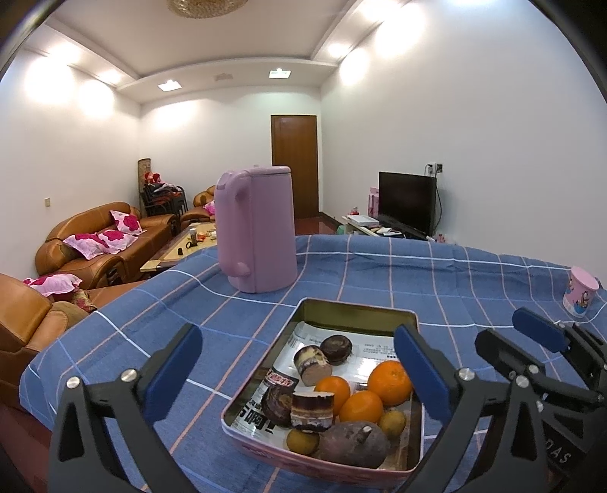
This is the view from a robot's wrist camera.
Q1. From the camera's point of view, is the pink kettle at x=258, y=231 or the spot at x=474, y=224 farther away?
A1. spot at x=474, y=224

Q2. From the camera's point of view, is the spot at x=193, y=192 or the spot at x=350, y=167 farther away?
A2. spot at x=193, y=192

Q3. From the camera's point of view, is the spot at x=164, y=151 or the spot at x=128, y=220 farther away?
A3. spot at x=164, y=151

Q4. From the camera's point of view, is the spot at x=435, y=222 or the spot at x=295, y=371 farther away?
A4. spot at x=435, y=222

